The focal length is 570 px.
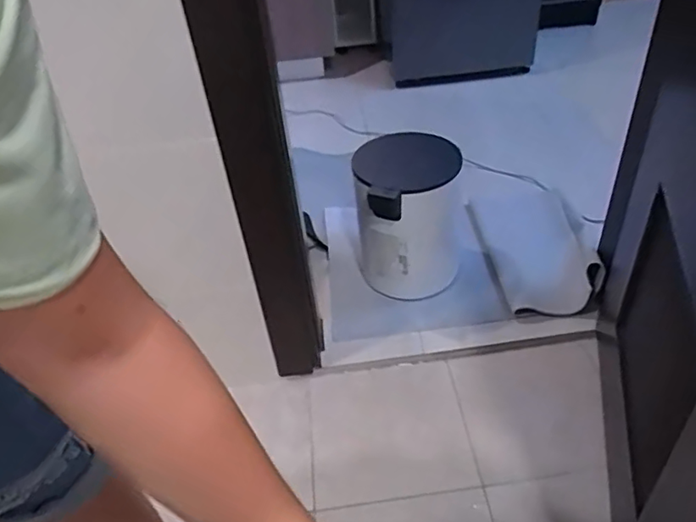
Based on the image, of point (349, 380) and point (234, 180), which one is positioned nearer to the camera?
point (234, 180)

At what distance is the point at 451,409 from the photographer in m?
1.153

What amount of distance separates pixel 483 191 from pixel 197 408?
143.2 centimetres

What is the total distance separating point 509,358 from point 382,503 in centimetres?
42.6

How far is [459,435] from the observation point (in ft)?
3.636

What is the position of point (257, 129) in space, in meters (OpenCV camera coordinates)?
(-0.135, -0.197, 0.861)

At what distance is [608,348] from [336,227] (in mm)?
758

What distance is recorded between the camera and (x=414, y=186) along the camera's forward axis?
116.2 cm

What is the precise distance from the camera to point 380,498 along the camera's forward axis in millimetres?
1035

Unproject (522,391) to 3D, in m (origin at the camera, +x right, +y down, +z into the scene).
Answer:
(0.363, 0.272, 1.180)

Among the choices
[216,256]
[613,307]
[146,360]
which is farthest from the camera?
[613,307]

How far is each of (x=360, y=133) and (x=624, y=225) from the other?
1.018 meters

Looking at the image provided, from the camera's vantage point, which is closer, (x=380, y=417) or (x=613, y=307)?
(x=380, y=417)

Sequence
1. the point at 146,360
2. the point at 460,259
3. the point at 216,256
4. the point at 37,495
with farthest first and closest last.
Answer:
the point at 460,259 → the point at 216,256 → the point at 37,495 → the point at 146,360

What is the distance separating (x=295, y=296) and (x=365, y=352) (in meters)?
0.257

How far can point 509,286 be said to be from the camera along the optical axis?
1.354 m

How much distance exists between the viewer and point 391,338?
1307 mm

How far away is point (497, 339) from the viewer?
1.271 metres

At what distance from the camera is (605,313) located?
1278mm

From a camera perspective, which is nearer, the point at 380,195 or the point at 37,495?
the point at 37,495

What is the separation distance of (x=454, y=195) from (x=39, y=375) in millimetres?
1417

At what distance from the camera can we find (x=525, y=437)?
3.623ft

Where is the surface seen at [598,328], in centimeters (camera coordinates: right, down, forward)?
(56.4, 15.2, 127.7)
